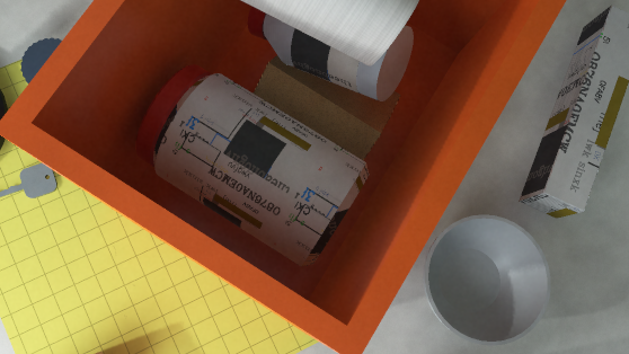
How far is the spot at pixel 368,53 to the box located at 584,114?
Around 0.259 m.
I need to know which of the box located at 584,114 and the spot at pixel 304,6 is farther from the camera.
The box located at 584,114, by depth.
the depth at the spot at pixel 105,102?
Around 0.328 m.
